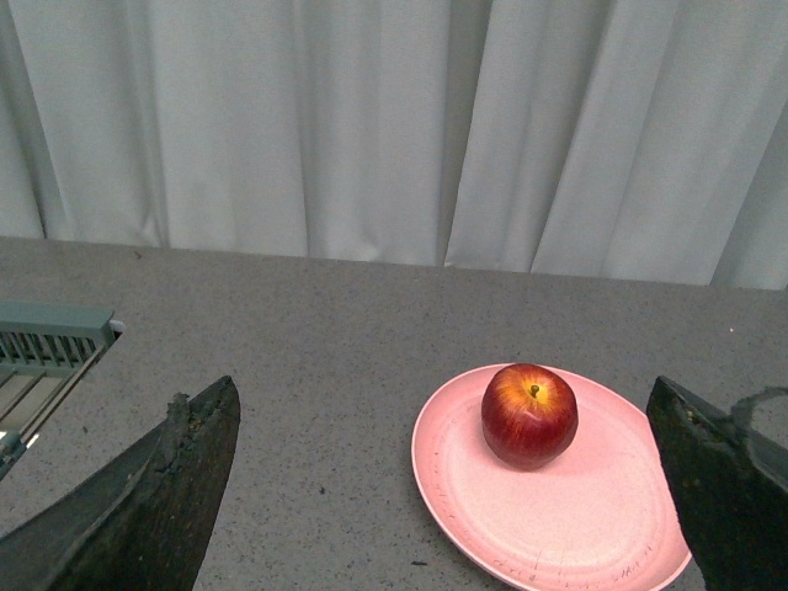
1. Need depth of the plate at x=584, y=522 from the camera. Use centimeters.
37.6 centimeters
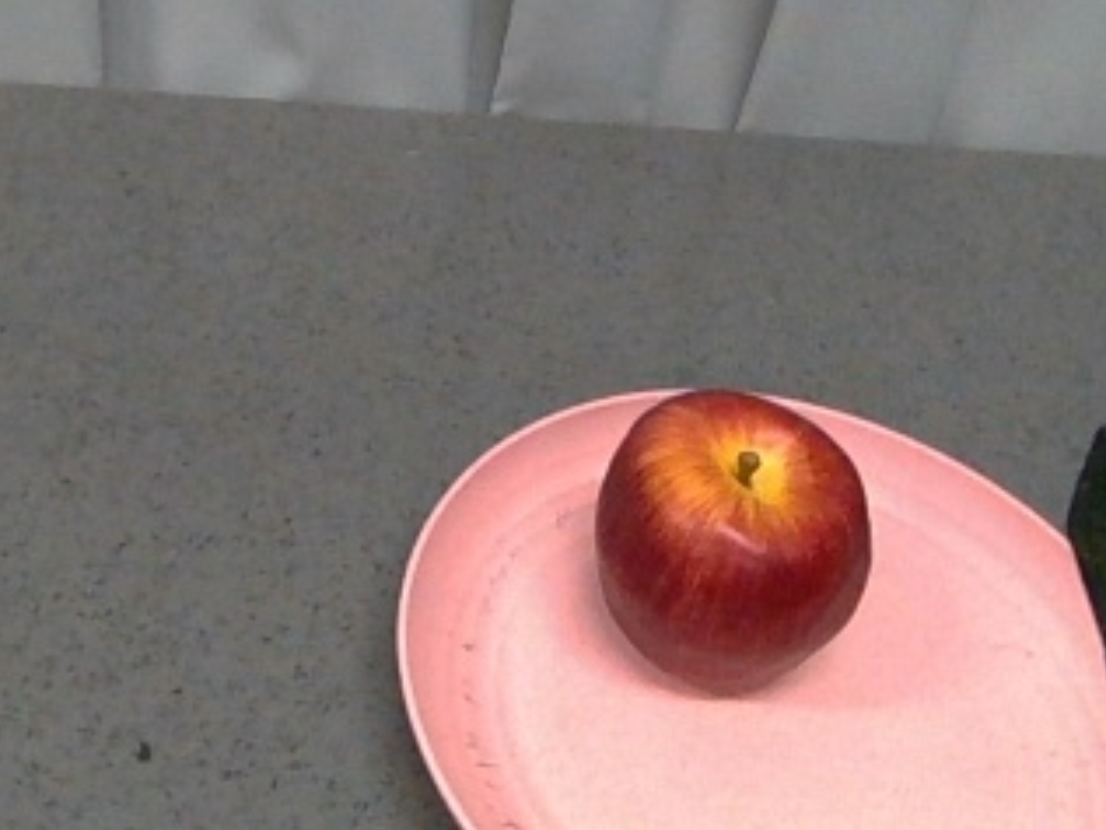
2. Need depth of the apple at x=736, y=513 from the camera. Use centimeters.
38.5 centimeters
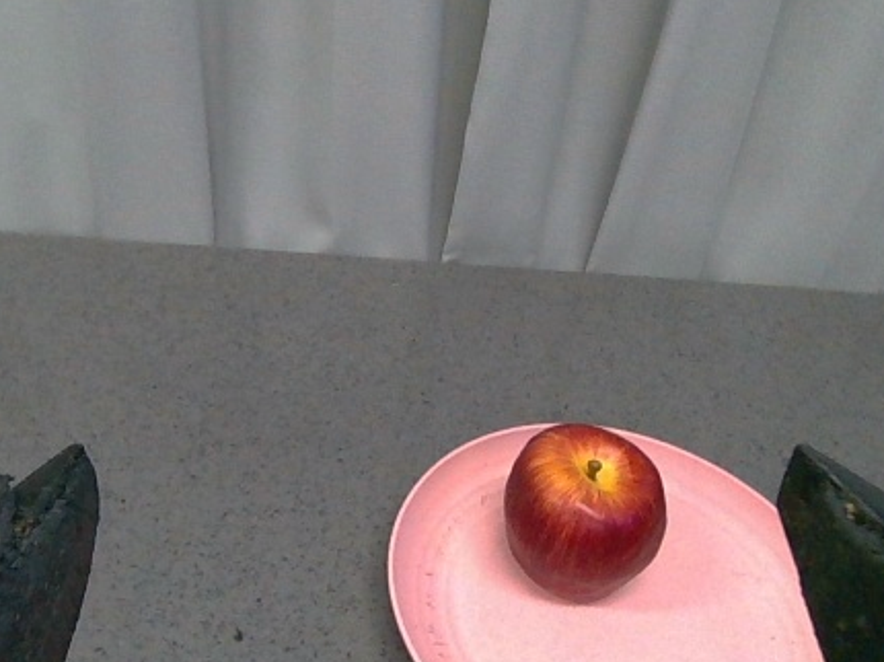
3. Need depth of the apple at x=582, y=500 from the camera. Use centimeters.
38.3 centimeters
